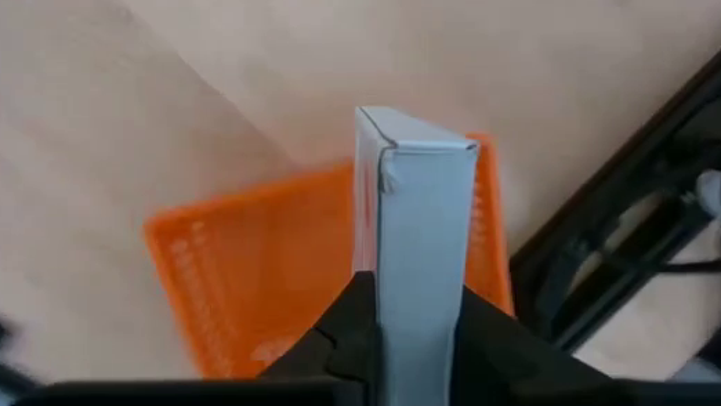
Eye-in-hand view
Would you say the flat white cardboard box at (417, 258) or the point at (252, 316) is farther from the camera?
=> The point at (252, 316)
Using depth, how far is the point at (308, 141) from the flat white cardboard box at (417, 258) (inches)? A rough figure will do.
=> 7 in
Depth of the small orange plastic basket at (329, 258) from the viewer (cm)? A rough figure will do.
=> 26 cm
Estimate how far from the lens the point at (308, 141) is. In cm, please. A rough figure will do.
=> 24 cm
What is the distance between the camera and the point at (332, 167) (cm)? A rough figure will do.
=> 25 cm
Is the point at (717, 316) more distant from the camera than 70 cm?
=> No
